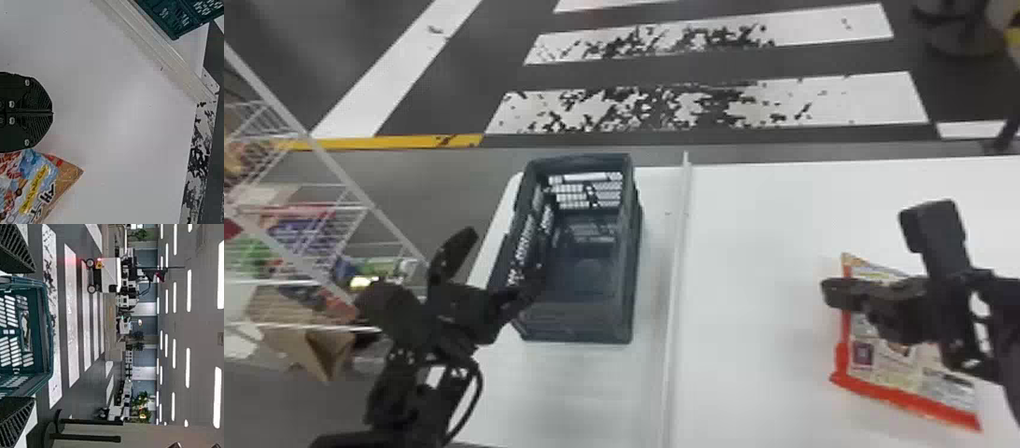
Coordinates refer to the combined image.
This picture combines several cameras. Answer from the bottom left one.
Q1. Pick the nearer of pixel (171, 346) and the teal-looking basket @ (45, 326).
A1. The teal-looking basket @ (45, 326) is in front.

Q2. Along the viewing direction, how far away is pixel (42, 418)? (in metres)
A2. Looks like 2.34 metres.

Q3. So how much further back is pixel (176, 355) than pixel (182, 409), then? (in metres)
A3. Pixel (176, 355) sits 1.29 metres further back.

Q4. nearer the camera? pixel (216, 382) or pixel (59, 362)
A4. It looks like pixel (59, 362) is nearer.

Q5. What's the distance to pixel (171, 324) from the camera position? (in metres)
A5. Its depth is about 9.41 metres.

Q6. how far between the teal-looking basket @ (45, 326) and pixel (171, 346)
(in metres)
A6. Somewhere around 9.43 metres.

